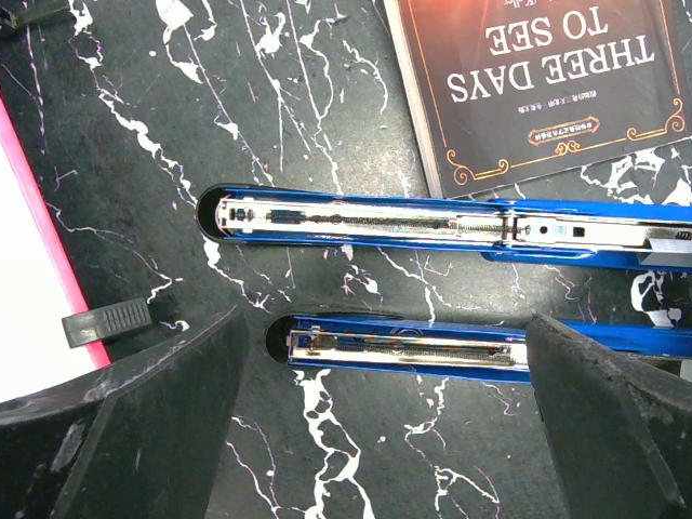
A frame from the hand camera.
Q1. The book at (544,80) closer than 40 centimetres to the fingertips?
(1) Yes
(2) No
A1. 1

